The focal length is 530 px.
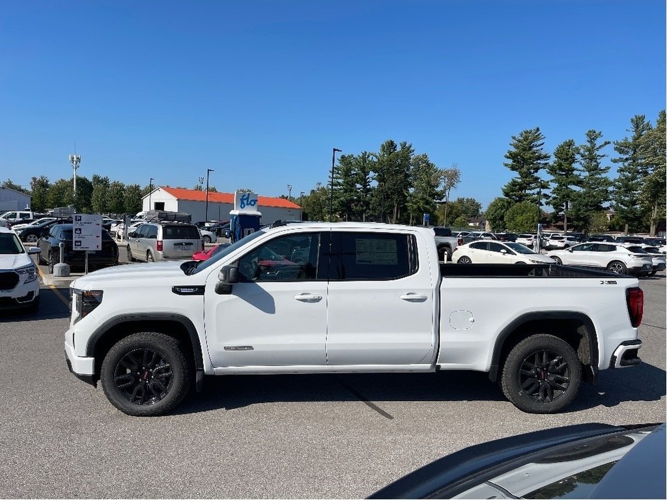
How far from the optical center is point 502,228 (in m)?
74.8

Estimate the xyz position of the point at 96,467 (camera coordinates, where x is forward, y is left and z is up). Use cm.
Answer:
(384, 171, -157)

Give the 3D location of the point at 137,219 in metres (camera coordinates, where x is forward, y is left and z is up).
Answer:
(50.97, 18.81, 2.96)

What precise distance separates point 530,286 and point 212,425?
3235 millimetres

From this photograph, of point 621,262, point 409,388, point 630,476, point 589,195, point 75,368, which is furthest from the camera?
point 589,195

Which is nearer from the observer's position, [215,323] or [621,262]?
[215,323]

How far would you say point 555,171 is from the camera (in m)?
72.3

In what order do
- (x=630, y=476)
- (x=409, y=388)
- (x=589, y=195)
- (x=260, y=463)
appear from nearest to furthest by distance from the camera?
(x=630, y=476) → (x=260, y=463) → (x=409, y=388) → (x=589, y=195)

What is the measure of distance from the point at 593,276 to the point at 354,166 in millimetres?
70738

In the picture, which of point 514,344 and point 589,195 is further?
point 589,195

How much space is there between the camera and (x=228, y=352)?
4918mm

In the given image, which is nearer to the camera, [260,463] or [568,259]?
[260,463]

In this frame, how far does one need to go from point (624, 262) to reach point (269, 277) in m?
21.7

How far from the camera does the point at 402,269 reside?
514 centimetres

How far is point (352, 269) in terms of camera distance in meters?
5.11

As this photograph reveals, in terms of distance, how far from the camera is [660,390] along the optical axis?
6.03m

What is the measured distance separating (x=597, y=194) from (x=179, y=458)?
7605 centimetres

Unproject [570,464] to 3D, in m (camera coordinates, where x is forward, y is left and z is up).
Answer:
(2.25, -1.00, -0.91)

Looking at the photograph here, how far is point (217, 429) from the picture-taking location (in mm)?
4609

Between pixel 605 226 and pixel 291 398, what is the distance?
84.6 m

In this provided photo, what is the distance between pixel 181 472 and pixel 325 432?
1.29 metres

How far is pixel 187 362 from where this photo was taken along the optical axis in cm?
494

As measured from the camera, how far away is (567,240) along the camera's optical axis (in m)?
53.0
